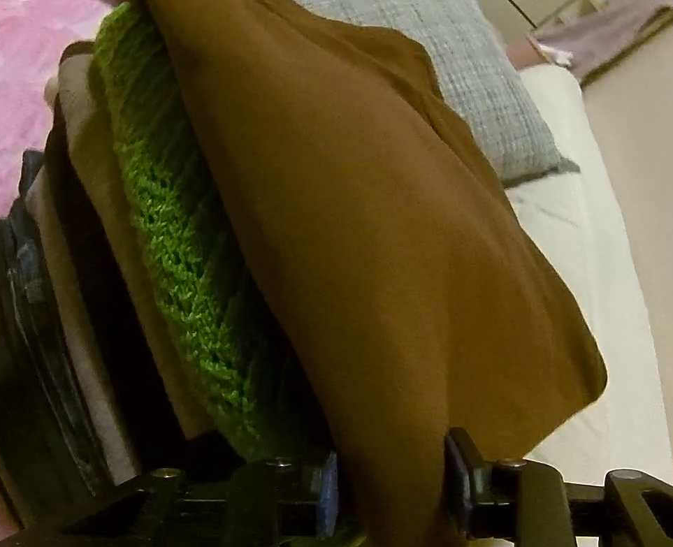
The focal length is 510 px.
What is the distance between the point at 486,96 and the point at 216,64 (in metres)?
0.608

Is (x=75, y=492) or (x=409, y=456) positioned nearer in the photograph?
(x=409, y=456)

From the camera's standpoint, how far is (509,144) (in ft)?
2.162

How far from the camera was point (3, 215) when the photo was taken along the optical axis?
0.469 m

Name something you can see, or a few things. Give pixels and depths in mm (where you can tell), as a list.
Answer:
- green knit [182, 223]
- grey pillow [454, 48]: 680 mm
- brown garment [355, 223]

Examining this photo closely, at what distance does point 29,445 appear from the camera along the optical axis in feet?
0.876

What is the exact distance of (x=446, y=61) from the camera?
67.2cm

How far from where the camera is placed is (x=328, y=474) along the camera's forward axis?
94 millimetres

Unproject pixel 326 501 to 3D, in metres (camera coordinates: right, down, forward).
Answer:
(-0.002, 0.041, 0.088)

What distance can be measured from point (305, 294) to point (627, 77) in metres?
1.309

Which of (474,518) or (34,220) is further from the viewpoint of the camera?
(34,220)

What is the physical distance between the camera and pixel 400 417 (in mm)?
107

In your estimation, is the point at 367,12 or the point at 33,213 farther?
the point at 367,12

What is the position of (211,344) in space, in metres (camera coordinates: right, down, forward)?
(-0.038, 0.021, 0.153)

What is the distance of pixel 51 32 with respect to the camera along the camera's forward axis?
632 millimetres

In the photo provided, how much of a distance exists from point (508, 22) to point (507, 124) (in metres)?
1.419

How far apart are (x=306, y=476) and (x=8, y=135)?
611 millimetres

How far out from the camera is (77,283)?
23.6 cm
